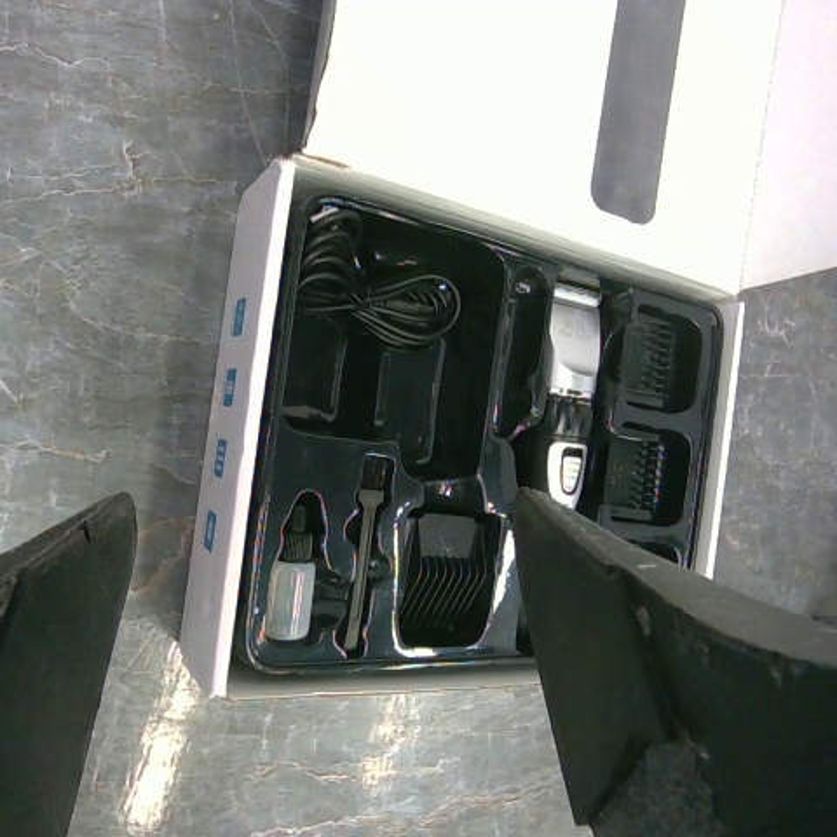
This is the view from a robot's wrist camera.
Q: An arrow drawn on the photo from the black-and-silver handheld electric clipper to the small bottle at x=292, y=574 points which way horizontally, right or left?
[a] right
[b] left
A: [b]
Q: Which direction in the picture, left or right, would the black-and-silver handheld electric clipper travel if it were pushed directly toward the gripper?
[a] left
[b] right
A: [a]
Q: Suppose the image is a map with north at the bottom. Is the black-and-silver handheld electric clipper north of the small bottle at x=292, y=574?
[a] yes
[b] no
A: [b]
